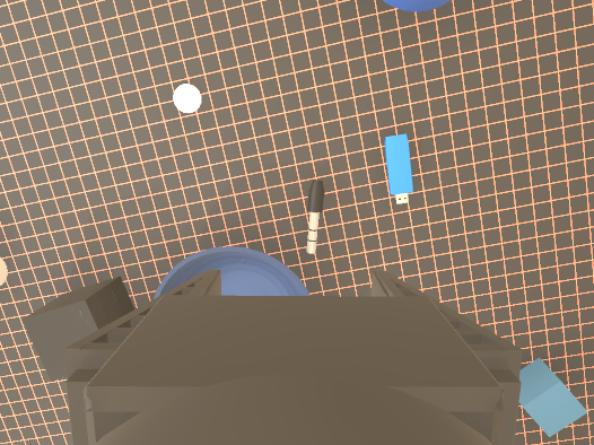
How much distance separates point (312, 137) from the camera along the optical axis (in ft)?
0.932

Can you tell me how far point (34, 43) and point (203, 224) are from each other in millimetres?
162

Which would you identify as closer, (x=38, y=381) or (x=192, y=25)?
(x=192, y=25)

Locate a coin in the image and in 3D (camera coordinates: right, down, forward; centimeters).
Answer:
[188, 98], at (-7.2, -8.2, 28.4)

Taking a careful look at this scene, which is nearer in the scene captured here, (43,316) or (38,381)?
(43,316)

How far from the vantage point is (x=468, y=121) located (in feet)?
0.900

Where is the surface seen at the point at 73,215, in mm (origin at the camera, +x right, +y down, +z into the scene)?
(-160, -5, 309)

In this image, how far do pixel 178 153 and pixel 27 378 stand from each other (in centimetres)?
22.2

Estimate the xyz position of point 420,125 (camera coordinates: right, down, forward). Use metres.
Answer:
(0.081, -0.063, 0.277)

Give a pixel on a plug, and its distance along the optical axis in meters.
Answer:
(314,215), 0.286 meters

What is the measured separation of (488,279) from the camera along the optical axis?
295 millimetres

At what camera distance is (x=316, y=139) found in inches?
11.19

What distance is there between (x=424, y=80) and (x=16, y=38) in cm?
26.9

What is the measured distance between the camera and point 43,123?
29.7cm

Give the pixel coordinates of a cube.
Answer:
[548, 398]

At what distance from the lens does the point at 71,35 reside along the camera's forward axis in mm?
283

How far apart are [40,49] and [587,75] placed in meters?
0.354

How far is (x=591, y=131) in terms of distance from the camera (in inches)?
10.61

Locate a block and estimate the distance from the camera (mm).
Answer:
(75, 321), 274 mm

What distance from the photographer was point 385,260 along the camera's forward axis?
11.72 inches
